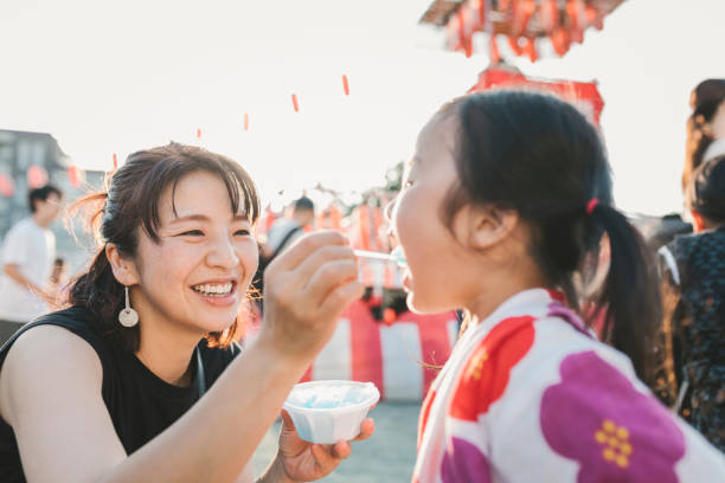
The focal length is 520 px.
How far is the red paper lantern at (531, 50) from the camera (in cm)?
768.4
